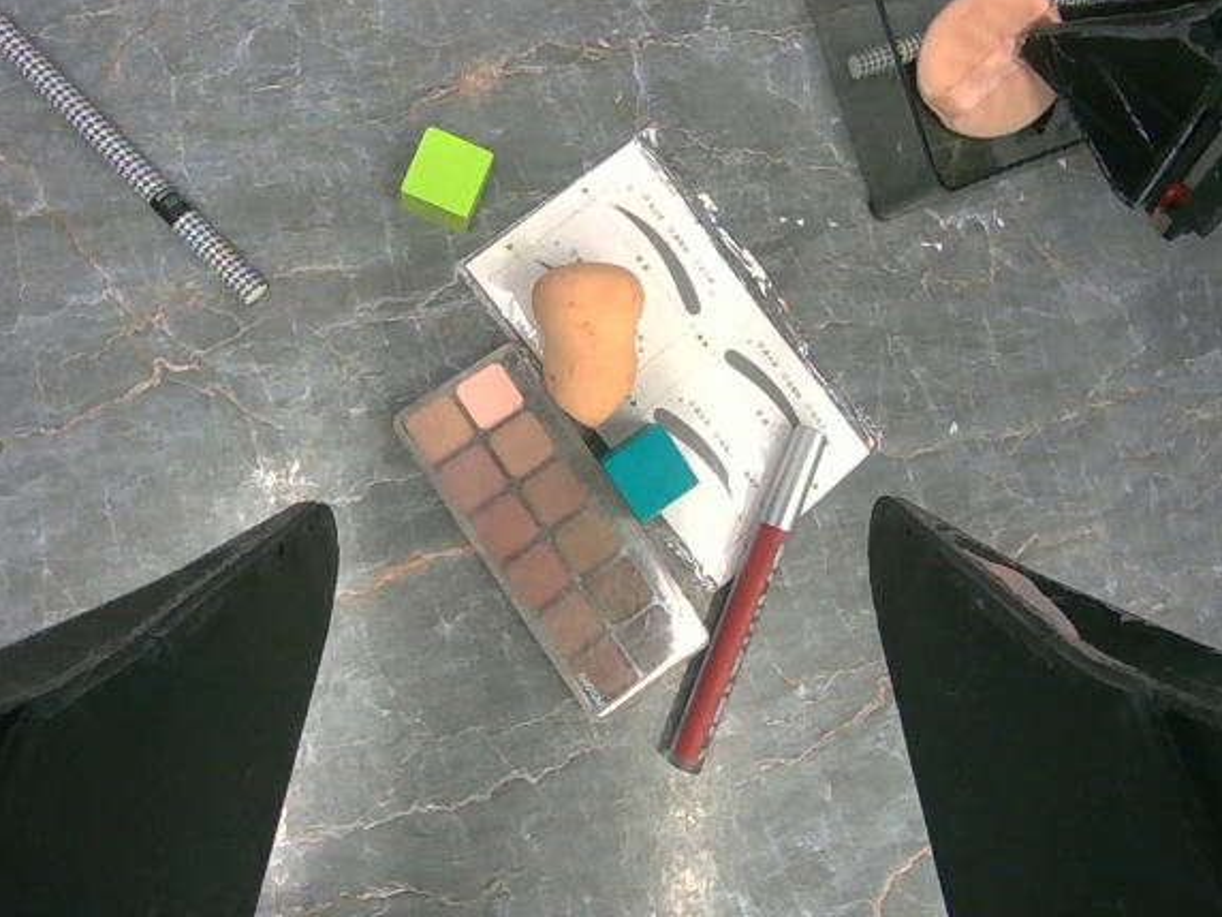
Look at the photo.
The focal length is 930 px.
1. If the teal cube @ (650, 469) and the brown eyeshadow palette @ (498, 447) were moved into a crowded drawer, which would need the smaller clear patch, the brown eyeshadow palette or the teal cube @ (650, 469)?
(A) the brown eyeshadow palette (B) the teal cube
(B) the teal cube
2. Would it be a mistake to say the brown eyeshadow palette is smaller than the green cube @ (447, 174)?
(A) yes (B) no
(A) yes
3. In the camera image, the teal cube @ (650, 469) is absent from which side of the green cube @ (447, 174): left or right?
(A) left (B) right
(A) left
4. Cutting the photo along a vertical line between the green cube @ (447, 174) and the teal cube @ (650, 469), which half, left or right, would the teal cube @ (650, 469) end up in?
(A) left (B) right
(B) right
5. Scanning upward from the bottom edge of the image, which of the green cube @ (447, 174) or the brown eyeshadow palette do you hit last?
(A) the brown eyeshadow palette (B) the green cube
(B) the green cube
